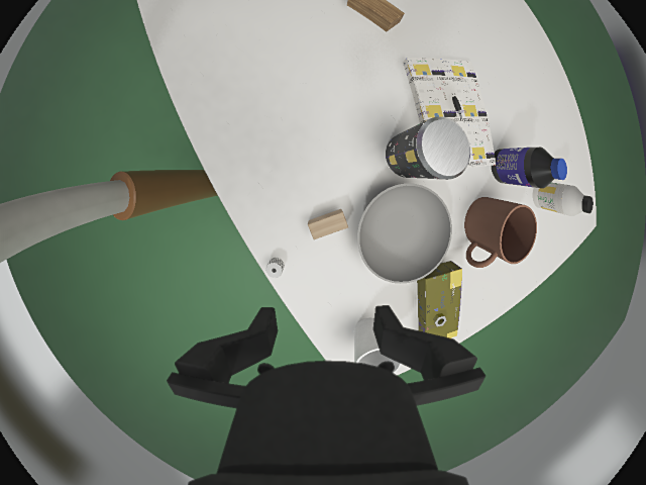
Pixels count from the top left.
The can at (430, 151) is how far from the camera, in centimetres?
roughly 19.7 centimetres
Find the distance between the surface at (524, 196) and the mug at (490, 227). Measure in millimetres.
roughly 176 millimetres
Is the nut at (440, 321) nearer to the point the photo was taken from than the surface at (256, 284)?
yes
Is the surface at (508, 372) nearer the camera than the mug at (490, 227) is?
no
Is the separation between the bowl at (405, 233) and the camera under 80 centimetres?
yes
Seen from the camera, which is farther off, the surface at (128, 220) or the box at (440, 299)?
the surface at (128, 220)
